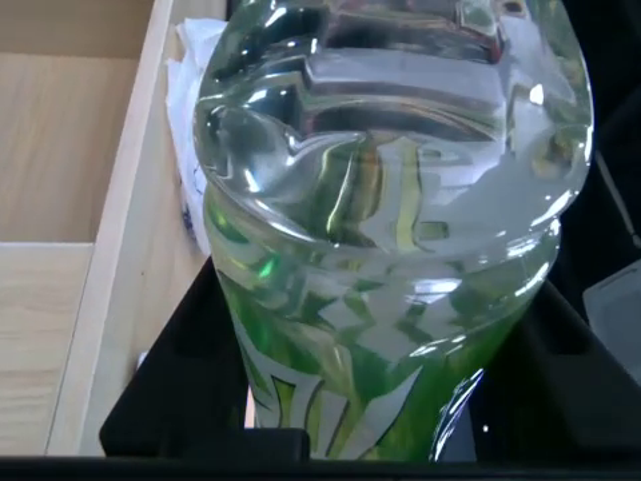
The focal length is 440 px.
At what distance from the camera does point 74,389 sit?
261 millimetres

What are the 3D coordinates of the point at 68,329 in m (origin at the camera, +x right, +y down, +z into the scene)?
(-0.159, 0.056, 0.280)

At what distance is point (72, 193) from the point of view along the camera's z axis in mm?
977

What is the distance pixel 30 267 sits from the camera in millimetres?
302

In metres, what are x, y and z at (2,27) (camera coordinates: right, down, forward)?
(-0.741, -0.497, 1.030)

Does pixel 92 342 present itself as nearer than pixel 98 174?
Yes

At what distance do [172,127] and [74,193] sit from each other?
2.163 ft

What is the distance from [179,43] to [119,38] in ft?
2.514

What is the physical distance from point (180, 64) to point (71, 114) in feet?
2.635

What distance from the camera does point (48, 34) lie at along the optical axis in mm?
1047

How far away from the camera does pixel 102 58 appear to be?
1111 millimetres

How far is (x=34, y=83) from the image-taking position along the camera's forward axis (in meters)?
1.129

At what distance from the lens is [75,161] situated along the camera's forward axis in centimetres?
101.9

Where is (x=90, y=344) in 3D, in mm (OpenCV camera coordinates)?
(-141, 64, 272)

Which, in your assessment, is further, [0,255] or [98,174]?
[98,174]

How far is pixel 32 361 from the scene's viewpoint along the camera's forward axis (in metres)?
0.272

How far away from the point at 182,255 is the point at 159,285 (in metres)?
0.102

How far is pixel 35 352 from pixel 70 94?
1.053 metres

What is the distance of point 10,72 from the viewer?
1128 mm

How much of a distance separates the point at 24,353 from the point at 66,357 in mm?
28
